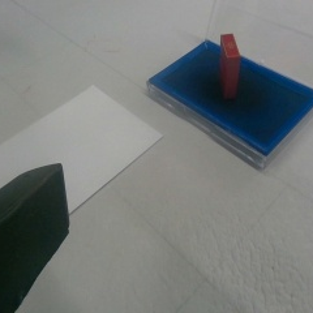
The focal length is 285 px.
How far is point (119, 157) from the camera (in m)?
0.24
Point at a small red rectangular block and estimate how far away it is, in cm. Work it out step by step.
Pixel: (228, 57)
Opposite edges: (230, 34), (230, 98)
Span in the image = 98 − 34 = 64 px
Actual span ≈ 5.1 cm
Depth = focal length × actual span ÷ span in the image = 285 × 5.1 ÷ 64 = 22.7 cm
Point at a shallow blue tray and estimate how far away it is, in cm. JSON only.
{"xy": [236, 102], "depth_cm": 24.5}
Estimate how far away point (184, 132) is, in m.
0.25
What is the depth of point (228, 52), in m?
0.22
